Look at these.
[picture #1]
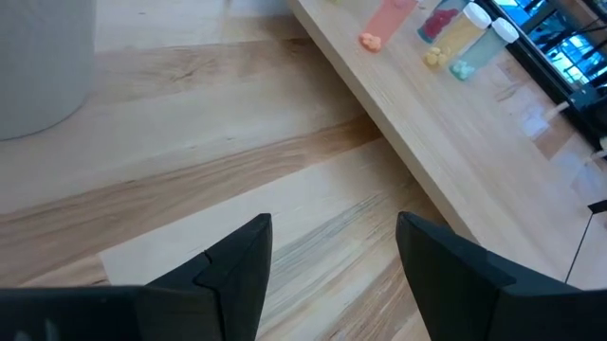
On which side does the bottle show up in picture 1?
Right.
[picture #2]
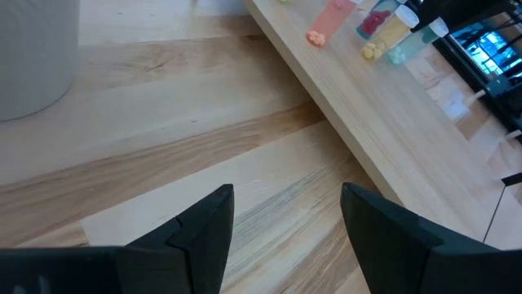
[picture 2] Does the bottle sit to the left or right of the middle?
Right.
